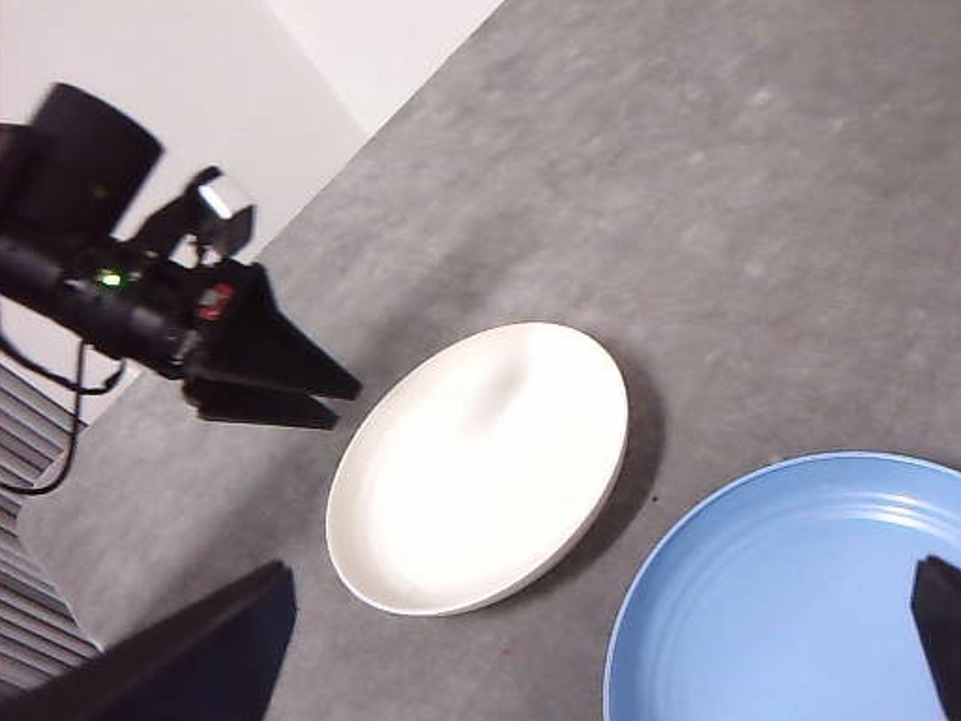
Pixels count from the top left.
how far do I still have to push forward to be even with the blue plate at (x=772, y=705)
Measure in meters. Roughly 0.178 m.
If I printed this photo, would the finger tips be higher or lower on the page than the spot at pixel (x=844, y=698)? Higher.
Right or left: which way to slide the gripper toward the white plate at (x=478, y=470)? Left.
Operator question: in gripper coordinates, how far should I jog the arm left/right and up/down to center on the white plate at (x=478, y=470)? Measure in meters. Left by 0.076 m, down by 0.163 m.
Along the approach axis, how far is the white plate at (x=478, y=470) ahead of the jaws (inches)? Roughly 13.9 in.
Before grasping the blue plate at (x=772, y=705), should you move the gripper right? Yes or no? Yes.
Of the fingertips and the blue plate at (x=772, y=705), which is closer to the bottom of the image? The blue plate at (x=772, y=705).
